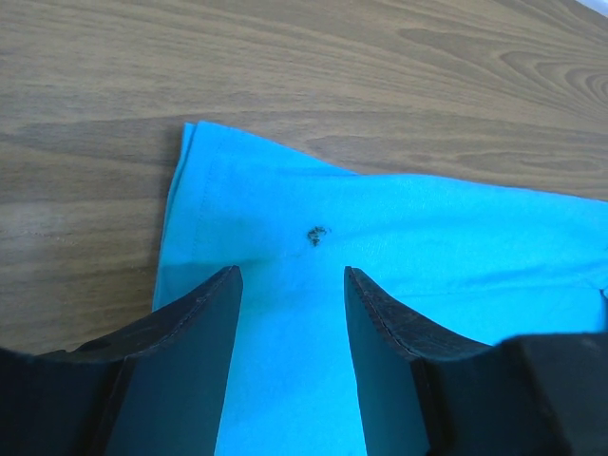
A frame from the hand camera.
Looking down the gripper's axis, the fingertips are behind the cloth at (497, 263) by 7 cm.
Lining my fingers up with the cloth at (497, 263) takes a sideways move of 14 cm to the right.
